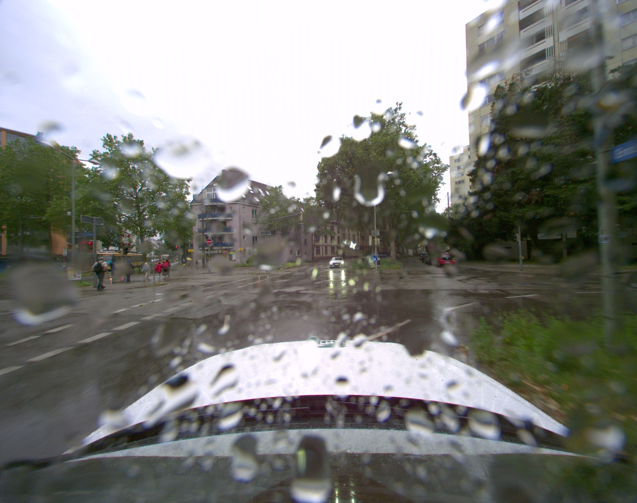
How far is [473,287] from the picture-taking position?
9379mm

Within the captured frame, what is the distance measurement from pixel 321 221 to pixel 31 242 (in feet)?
152

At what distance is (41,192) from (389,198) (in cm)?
4417

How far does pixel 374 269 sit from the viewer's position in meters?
19.5

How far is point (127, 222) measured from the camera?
1204 inches

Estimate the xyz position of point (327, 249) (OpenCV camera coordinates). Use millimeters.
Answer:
(1411, -297, 71553)

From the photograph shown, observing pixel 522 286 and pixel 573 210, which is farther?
pixel 573 210

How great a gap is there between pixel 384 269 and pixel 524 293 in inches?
609

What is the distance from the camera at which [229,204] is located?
4557 cm

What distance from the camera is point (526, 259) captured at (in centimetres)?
2684

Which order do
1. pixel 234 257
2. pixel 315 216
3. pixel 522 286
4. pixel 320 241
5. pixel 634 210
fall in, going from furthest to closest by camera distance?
pixel 320 241, pixel 315 216, pixel 234 257, pixel 634 210, pixel 522 286

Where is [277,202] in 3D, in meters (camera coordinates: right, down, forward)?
(-8.46, -8.59, 44.01)

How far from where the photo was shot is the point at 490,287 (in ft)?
30.9

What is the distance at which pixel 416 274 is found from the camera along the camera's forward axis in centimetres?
1731

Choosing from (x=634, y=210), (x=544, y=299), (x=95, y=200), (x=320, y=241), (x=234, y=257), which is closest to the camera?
(x=544, y=299)

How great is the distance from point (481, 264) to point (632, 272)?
10942 mm

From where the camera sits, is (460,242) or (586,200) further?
(460,242)

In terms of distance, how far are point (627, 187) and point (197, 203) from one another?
2163 inches

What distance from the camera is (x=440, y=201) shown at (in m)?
54.1

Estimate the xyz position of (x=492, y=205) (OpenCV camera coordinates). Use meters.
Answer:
(17.41, -4.51, 24.44)

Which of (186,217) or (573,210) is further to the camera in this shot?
(186,217)

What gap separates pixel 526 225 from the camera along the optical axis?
2339cm

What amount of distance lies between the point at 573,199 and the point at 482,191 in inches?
321
